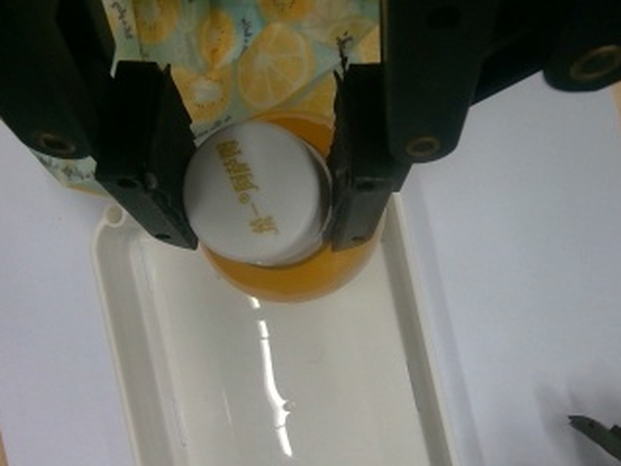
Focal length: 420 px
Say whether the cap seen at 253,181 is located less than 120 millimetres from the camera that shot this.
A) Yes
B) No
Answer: A)
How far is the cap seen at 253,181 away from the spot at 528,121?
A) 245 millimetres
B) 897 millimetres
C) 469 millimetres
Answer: A)
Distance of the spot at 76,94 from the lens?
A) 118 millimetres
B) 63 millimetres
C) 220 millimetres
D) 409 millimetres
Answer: B)
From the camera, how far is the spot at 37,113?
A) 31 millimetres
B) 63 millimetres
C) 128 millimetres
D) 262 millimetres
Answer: B)
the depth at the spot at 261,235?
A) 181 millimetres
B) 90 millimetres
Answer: B)
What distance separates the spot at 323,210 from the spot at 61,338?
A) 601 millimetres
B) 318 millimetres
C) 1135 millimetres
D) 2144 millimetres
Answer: B)
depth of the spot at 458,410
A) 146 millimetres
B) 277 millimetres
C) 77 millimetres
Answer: B)
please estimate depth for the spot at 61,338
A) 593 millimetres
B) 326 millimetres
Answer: B)
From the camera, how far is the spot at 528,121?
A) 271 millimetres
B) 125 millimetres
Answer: A)
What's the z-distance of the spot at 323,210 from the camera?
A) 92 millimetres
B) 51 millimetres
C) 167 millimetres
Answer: A)
